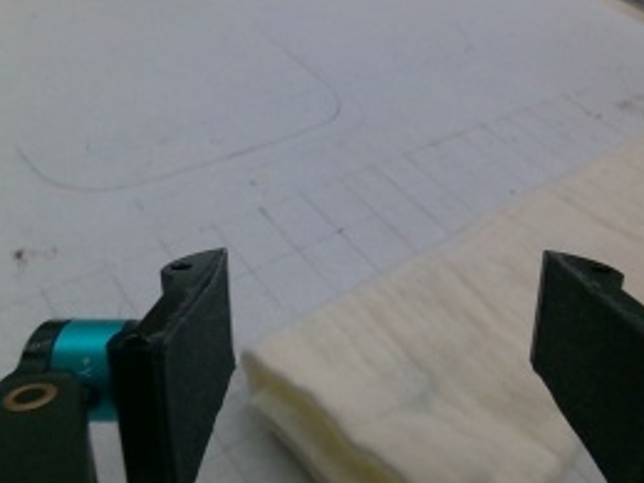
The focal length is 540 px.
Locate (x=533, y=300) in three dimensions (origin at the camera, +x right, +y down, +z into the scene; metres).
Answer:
(0.065, 0.018, 0.163)

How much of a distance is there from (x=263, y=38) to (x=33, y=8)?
0.12 metres

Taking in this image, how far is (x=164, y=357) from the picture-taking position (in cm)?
6.9

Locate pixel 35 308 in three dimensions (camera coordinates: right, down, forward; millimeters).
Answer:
(-84, 20, 159)

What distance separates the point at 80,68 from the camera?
250 millimetres

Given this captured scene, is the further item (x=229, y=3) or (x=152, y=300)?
(x=229, y=3)

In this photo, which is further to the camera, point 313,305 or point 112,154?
point 112,154

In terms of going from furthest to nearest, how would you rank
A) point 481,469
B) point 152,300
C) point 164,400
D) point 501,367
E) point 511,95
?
point 511,95 → point 152,300 → point 501,367 → point 481,469 → point 164,400

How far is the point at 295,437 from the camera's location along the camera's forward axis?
0.13 meters

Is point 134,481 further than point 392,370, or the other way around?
point 392,370

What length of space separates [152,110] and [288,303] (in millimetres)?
117

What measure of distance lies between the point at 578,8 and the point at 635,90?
0.13m

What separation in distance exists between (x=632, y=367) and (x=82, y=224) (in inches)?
6.66

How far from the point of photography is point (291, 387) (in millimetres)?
130

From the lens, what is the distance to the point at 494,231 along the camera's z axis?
0.603 ft

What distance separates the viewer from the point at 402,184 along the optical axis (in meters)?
0.23

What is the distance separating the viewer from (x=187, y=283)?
3.45 inches

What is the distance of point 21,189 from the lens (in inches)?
7.54

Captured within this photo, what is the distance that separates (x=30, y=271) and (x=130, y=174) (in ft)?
0.18

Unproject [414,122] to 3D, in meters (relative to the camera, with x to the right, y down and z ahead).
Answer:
(0.046, -0.059, 0.269)

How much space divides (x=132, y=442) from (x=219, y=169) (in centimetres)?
15.9

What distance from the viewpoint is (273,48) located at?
0.30 m

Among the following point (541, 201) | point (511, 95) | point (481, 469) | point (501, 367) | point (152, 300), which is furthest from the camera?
point (511, 95)
